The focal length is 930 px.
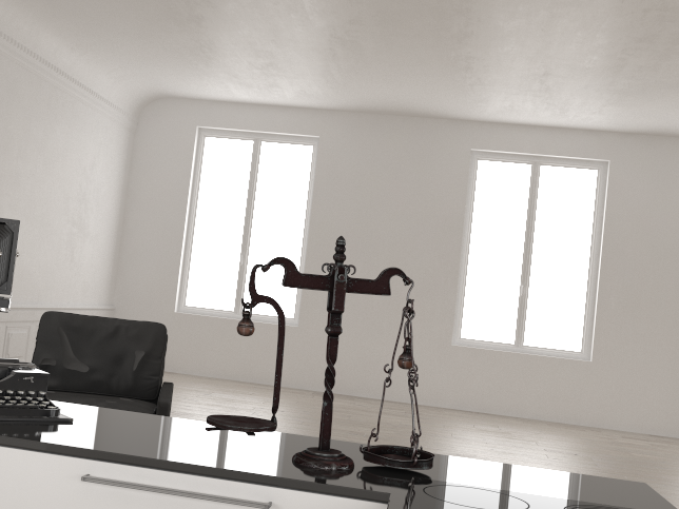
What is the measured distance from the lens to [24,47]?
9.37 m

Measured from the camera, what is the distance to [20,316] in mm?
9947

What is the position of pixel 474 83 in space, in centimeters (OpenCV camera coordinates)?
(151, -192, 1052)

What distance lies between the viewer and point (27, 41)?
9.39 metres

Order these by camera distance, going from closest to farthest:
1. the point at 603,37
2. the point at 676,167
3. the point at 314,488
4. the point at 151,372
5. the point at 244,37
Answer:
the point at 314,488 → the point at 151,372 → the point at 603,37 → the point at 244,37 → the point at 676,167

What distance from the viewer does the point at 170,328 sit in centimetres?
1282

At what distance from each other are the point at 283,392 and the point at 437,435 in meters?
2.91

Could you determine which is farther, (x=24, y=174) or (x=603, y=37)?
(x=24, y=174)

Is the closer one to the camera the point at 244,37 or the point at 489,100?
the point at 244,37

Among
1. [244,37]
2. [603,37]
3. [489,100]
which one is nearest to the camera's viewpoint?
[603,37]

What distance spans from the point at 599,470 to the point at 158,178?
7250mm

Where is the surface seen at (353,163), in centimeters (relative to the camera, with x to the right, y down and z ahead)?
(19, -124, 1270)

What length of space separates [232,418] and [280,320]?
23cm

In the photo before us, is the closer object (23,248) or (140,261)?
(23,248)

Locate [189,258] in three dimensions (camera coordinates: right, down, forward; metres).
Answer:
(-2.11, 0.06, 12.99)

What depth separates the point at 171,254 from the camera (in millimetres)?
12882

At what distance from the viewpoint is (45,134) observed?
10.1 metres

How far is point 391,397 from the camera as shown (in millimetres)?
12455

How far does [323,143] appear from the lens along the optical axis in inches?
502

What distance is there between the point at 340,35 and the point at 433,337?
4.82 metres

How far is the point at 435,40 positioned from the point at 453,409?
5285mm

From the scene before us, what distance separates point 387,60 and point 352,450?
8.09 metres

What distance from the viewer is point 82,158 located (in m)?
11.3
